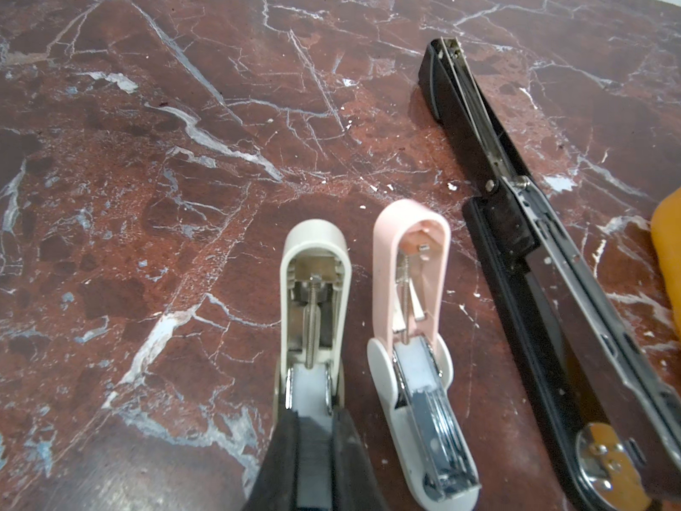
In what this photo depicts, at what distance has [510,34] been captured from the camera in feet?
1.03

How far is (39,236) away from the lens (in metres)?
0.15

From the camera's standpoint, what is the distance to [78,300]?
134 mm

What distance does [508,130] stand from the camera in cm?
24.1

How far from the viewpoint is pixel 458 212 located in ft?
0.64

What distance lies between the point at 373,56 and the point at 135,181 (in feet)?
0.74

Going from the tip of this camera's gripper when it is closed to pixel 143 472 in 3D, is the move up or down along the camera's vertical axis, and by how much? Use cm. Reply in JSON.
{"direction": "down", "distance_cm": 3.1}

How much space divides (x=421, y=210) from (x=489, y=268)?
93 mm

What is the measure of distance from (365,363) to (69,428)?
132mm

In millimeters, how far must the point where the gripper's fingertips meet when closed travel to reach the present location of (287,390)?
12

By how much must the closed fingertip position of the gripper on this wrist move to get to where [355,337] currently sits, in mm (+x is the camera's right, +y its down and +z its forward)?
(18, -13, 53)

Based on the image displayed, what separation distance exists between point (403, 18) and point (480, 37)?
7.9cm

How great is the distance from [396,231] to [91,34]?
337mm

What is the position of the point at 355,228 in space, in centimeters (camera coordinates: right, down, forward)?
(0.8, -1.5, 17.8)

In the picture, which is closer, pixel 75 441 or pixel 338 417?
pixel 338 417

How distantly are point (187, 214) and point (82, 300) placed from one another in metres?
0.07

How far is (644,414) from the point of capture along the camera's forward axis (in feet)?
0.37

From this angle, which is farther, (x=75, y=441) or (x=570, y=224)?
(x=570, y=224)

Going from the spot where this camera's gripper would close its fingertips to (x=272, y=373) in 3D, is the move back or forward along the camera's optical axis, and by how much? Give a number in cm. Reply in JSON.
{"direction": "forward", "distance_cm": 3.9}

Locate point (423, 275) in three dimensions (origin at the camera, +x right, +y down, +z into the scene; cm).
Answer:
(3.1, 0.7, 11.3)

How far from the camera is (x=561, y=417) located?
135 millimetres

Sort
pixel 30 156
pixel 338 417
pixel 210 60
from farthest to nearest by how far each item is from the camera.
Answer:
pixel 210 60 > pixel 30 156 > pixel 338 417

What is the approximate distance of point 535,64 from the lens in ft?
0.96

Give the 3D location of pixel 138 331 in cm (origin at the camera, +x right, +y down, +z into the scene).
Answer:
(-10.0, 3.5, 13.2)

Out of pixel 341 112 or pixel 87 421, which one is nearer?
pixel 87 421

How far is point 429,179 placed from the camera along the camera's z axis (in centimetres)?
20.5

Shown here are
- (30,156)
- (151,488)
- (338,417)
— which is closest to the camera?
(338,417)
